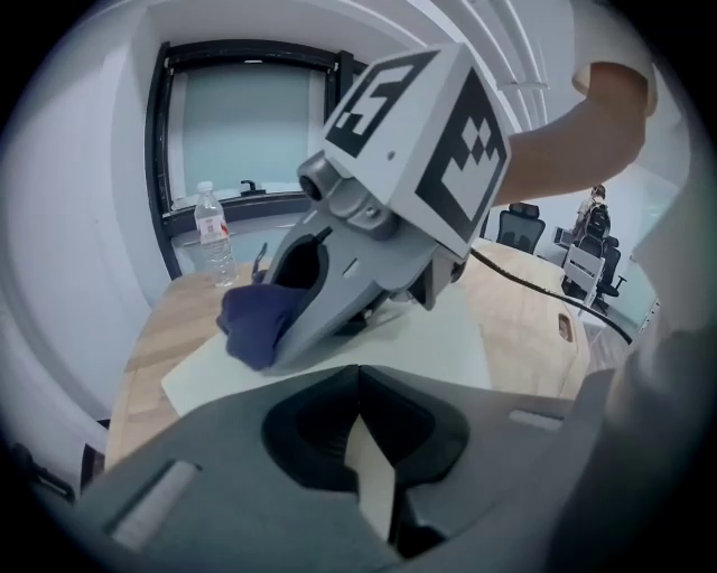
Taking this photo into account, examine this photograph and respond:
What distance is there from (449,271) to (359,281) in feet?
0.20

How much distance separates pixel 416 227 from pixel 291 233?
0.10 meters

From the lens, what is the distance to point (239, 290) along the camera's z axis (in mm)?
110

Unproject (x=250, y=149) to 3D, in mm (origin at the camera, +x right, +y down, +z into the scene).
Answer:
(-511, -636, 601)

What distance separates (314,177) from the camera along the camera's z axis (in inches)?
3.78

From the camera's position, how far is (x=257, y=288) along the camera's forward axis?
0.12 metres

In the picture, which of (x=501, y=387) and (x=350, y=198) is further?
(x=501, y=387)

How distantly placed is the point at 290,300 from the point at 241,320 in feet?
0.12

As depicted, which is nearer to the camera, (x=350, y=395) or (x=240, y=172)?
(x=350, y=395)

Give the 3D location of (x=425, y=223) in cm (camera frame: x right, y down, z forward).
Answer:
(2.6, -2.3, 6.1)

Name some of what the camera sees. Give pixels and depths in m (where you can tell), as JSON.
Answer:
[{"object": "cloth", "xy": [259, 320], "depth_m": 0.106}, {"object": "board", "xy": [370, 481]}]

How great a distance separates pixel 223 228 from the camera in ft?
0.95

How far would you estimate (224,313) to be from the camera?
0.10m

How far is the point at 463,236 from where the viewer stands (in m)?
0.08

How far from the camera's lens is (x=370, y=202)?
88 millimetres

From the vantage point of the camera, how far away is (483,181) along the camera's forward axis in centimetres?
6.7

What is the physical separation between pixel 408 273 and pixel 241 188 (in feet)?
3.04
